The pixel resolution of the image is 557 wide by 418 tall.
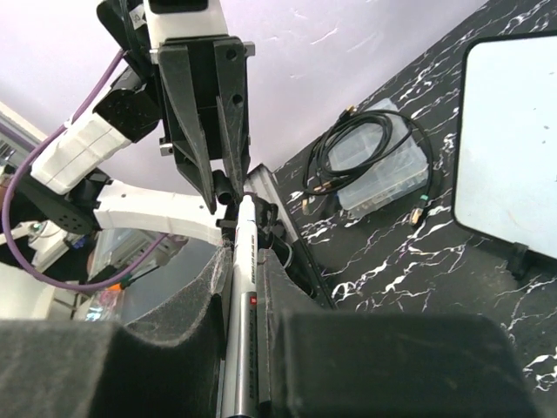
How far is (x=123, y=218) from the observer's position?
0.55 metres

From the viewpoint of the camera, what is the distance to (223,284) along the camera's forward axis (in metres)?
0.10

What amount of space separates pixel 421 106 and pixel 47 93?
0.67 metres

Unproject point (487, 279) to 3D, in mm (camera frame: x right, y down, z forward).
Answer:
(232, 78, 424)

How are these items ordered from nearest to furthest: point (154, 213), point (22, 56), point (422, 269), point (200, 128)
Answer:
point (200, 128)
point (422, 269)
point (154, 213)
point (22, 56)

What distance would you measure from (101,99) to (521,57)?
41.8cm

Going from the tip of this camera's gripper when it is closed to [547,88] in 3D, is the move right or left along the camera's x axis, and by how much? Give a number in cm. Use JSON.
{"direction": "right", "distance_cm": 25.2}

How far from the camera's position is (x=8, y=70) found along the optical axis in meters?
0.63

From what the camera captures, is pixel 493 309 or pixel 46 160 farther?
pixel 46 160

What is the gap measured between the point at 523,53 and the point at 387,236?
274mm

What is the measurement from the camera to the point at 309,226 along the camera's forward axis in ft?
2.16

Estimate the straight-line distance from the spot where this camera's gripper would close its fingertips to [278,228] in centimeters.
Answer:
55.3

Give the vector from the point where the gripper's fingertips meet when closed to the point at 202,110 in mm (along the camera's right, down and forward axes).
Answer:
(-47, -97, 147)

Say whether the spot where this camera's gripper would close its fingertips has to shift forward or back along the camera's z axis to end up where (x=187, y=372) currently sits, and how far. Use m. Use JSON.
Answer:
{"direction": "back", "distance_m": 0.098}

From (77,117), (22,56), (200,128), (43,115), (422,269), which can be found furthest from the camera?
(43,115)

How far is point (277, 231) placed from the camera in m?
0.70

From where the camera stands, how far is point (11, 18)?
58.9 cm

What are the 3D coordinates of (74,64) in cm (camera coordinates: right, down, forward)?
(-35.9, -25.3, 64.7)

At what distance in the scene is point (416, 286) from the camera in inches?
18.53

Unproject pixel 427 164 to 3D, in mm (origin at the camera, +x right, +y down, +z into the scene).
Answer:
(207, -62, 533)

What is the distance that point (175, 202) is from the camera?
551 millimetres

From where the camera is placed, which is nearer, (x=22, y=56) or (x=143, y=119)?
(x=143, y=119)

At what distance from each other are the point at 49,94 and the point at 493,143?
2.308 ft

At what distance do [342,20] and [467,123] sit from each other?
433 mm

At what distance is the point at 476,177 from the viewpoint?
423 millimetres

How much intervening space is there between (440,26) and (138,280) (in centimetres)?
88.4
